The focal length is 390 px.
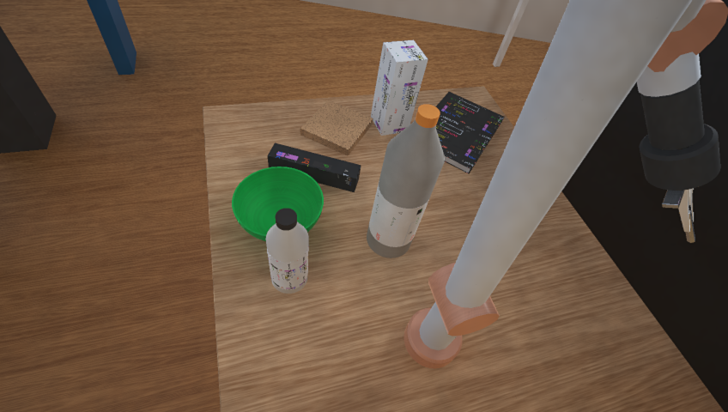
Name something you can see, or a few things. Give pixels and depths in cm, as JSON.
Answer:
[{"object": "bottle", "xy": [405, 184], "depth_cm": 57.0}, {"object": "box", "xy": [397, 86], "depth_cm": 83.6}]

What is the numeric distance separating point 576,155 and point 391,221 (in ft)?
1.31

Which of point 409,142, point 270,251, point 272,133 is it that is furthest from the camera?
point 272,133

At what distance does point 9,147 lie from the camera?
1.86 meters

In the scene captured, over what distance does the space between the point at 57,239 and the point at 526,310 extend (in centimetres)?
185.0

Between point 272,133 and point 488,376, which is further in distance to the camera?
point 272,133

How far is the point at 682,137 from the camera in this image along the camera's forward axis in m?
0.42

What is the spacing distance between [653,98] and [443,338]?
1.282 feet

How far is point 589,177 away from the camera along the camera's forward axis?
1068 millimetres

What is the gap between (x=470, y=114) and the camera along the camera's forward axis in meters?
1.01

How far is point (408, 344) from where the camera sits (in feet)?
2.02

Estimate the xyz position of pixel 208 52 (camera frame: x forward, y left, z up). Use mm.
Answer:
(2587, 1038, 1021)

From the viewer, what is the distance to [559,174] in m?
0.27

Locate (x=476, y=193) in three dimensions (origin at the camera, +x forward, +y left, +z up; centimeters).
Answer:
(86.2, -25.1, 2.8)

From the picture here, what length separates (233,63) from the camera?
254.6 centimetres

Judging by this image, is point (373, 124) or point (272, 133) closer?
point (272, 133)

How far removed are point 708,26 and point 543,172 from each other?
240 mm

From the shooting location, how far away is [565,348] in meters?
0.67
